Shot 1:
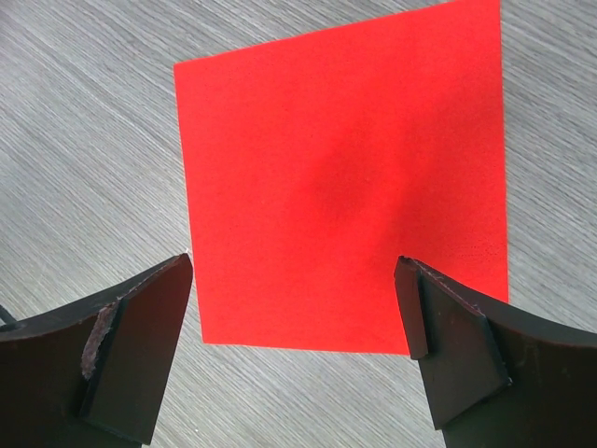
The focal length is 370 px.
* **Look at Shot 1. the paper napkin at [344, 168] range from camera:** 22.3 cm
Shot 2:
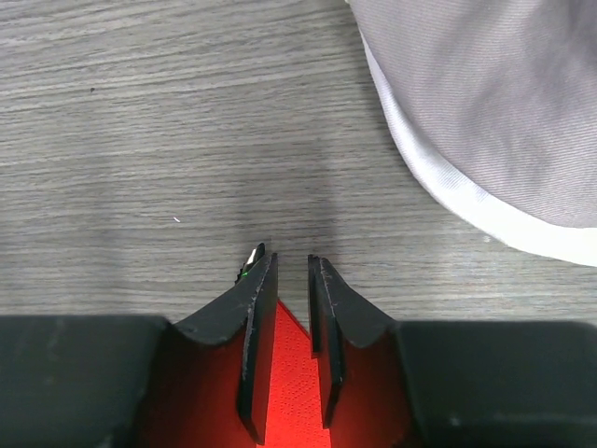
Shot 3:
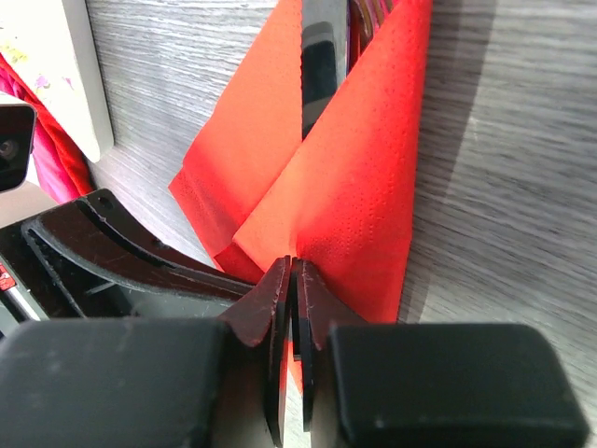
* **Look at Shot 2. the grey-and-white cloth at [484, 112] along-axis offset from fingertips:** 1.0 cm
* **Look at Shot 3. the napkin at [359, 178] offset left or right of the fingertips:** 2.0 cm to the right
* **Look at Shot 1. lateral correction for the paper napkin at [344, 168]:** 3.0 cm to the right
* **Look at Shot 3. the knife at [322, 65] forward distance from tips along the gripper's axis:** 1.7 cm
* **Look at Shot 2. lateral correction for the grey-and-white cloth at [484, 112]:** 5.6 cm to the right
